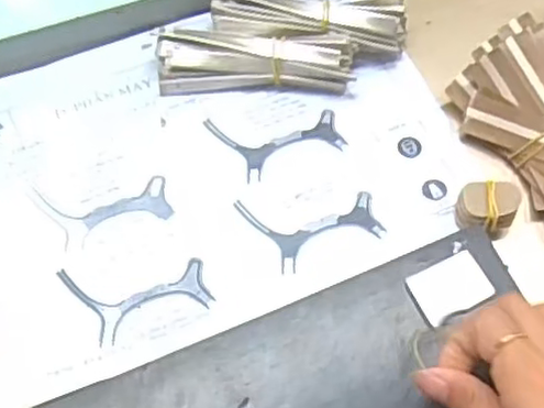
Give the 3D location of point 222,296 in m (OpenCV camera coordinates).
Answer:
(-0.029, 0.055, 0.426)

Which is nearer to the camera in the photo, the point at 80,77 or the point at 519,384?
the point at 519,384

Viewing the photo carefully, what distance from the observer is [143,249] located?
442mm

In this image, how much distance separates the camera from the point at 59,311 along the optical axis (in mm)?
423

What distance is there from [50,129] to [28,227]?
71 millimetres

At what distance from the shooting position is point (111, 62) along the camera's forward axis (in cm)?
50.6

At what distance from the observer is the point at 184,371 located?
15.12 inches

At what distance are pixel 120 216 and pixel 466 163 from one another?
220 millimetres

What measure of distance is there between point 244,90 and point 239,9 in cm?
5.1

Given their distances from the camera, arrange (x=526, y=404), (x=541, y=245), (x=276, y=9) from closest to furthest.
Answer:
(x=526, y=404)
(x=541, y=245)
(x=276, y=9)

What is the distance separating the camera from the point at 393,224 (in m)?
0.446

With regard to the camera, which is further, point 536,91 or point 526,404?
point 536,91

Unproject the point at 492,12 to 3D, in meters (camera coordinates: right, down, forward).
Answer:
(0.158, -0.134, 0.531)

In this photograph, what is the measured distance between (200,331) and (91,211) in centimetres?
10.4

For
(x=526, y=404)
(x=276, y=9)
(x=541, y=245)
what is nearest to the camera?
(x=526, y=404)

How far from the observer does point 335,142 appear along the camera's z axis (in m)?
0.474

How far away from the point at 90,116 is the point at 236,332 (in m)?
0.186

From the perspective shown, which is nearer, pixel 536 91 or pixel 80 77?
pixel 536 91

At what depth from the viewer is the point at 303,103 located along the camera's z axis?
490 mm

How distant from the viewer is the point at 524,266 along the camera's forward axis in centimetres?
43.3

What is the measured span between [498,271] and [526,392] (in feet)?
0.403

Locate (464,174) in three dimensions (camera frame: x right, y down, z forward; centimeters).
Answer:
(12.3, -1.8, 46.1)

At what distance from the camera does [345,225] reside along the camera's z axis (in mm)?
446
